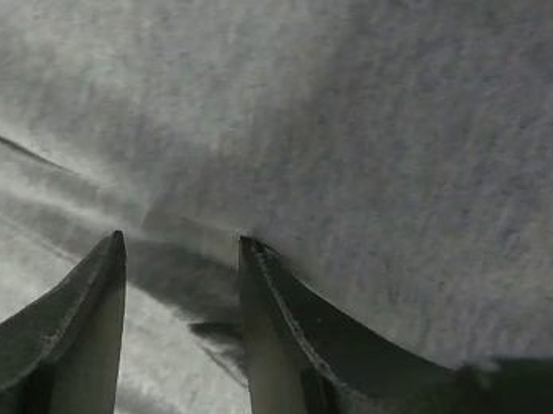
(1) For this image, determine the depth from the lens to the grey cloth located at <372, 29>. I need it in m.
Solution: 0.113
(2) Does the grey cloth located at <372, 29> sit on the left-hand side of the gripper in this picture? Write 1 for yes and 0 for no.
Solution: 0
